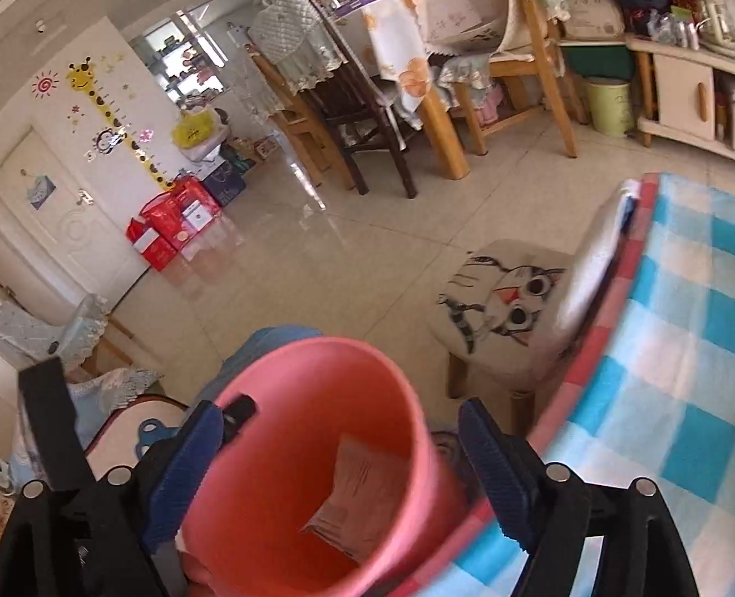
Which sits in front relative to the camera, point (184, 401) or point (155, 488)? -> point (155, 488)
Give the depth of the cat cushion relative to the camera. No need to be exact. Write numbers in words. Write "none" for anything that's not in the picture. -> five hundred seventeen millimetres
